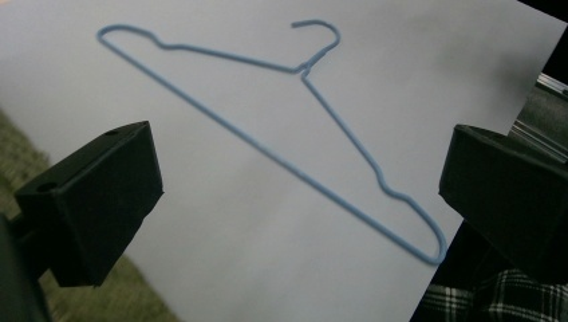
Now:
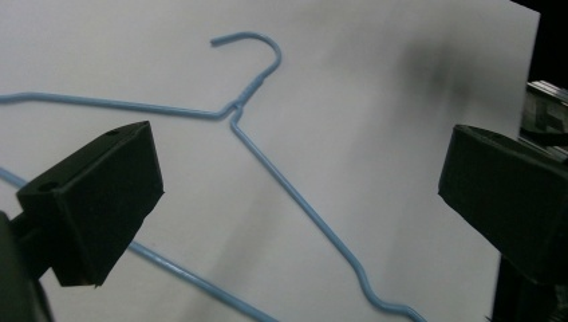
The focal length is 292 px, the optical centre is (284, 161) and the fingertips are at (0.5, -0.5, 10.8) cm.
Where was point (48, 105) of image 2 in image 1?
[192, 52]
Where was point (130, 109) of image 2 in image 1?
[239, 59]
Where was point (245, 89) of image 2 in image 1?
[313, 56]
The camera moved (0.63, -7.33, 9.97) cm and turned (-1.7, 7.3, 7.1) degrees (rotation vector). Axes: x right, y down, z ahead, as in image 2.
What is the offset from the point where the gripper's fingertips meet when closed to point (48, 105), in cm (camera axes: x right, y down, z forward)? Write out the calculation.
In image 1: (192, 52)
Lens distortion: small
With the camera's turn undone = (192, 52) rotated by (1.7, -7.3, -7.1) degrees = (133, 51)
Disparity in x = 133 - 48 = 85 px
Pixels from centre = 133 - 284 = -151 px
Depth = (focal length * move right - pixels from centre * move ahead) / disparity = (292 * 0.63 - (-151) * 9.97) / 85 = (183.96 - (-1505.47)) / 85 = 1689.43 / 85 = 19.9 cm
Right of the camera = (x - centre x) * depth / focal length = (48 - 284) * 19.9 / 292 = -16.1 cm
Down from the camera = (y - centre y) * depth / focal length = (105 - 161) * 19.9 / 292 = -3.8 cm
From the fingertips = (right, down, depth) - fingertips = (-16.1, -3.8, 19.9) - (0.5, -0.5, 10.8) = (-16.6, -3.3, 9.1) cm
Between the fingers? no
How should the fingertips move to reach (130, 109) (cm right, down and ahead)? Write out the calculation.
In image 1: (239, 59)
Lens distortion: small
With the camera's turn undone = (239, 59) rotated by (1.7, -7.3, -7.1) degrees = (186, 55)
Disparity in x = 186 - 130 = 56 px
Pixels from centre = 186 - 284 = -98 px
Depth = (focal length * move right - pixels from centre * move ahead) / disparity = (292 * 0.63 - (-98) * 9.97) / 56 = (183.96 - (-977.06)) / 56 = 1161.02 / 56 = 20.7 cm
Right of the camera = (x - centre x) * depth / focal length = (130 - 284) * 20.7 / 292 = -10.9 cm
Down from the camera = (y - centre y) * depth / focal length = (109 - 161) * 20.7 / 292 = -3.7 cm
From the fingertips = (right, down, depth) - fingertips = (-10.9, -3.7, 20.7) - (0.5, -0.5, 10.8) = (-11.4, -3.2, 9.9) cm
Between the fingers? no
